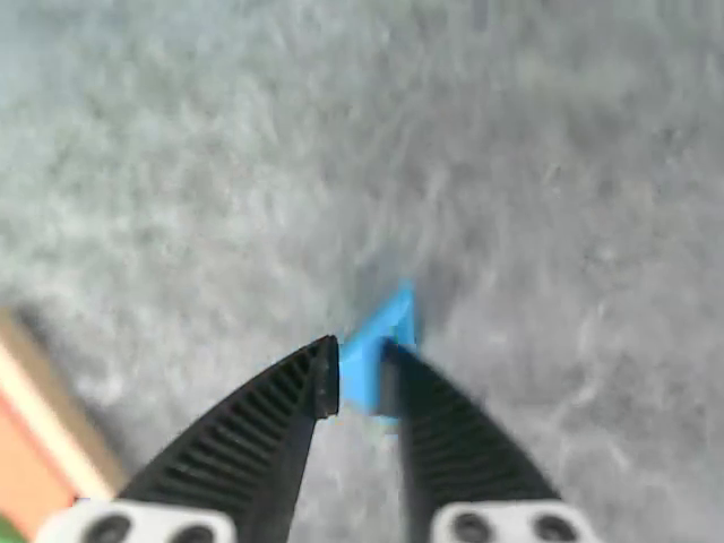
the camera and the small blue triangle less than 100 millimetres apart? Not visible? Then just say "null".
no
